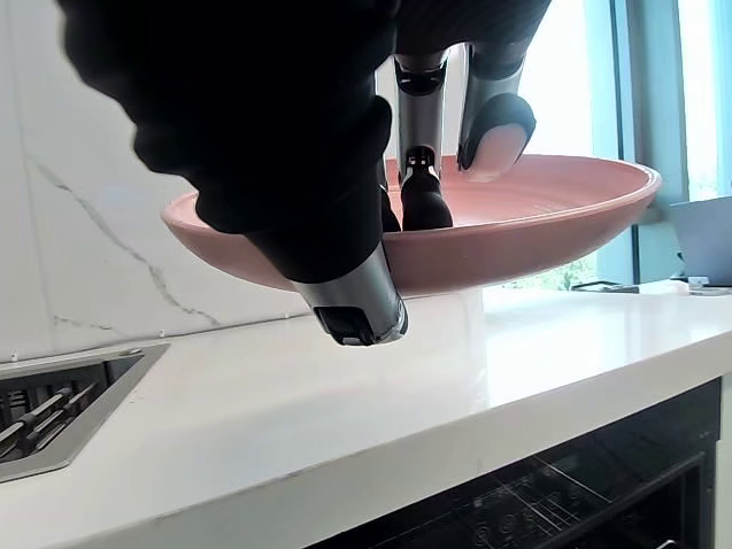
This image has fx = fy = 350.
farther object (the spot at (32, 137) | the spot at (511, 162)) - the spot at (32, 137)
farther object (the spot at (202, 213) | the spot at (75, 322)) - the spot at (75, 322)
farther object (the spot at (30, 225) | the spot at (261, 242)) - the spot at (30, 225)
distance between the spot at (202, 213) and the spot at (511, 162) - 12.4cm
